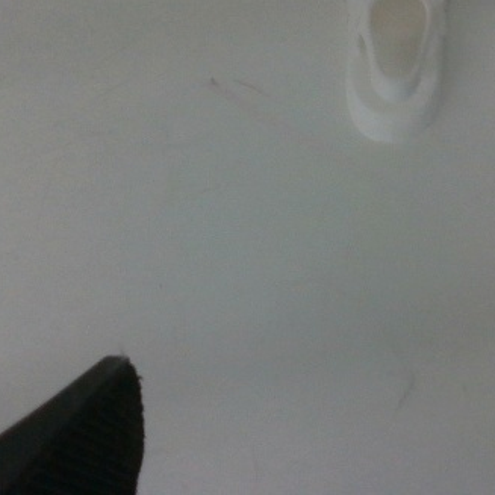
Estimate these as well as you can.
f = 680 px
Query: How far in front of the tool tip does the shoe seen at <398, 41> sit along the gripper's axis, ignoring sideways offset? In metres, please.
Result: About 0.264 m.
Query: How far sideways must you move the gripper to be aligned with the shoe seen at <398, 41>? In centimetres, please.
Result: Right: 3.7 cm.
